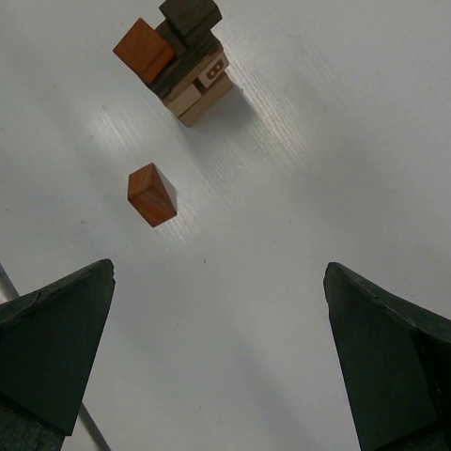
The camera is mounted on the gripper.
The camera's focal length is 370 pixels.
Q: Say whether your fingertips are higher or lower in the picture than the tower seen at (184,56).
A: lower
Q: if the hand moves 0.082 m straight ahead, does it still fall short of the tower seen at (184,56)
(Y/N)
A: Y
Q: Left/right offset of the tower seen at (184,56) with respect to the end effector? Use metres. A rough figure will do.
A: 0.03 to the left
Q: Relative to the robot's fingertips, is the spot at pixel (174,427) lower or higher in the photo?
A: lower
